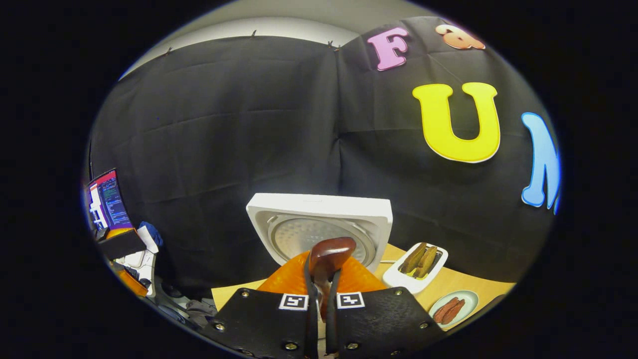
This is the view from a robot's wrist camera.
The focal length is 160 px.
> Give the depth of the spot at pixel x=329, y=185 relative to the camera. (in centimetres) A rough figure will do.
95 centimetres.
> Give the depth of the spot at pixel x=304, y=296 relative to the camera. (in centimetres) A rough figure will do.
6 centimetres.
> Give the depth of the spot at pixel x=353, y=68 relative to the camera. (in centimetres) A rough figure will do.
59 centimetres.
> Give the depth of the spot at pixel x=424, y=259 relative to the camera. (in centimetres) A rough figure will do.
26 centimetres.
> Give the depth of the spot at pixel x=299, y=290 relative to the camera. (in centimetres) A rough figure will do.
8 centimetres.
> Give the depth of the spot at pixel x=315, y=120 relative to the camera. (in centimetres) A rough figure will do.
81 centimetres.
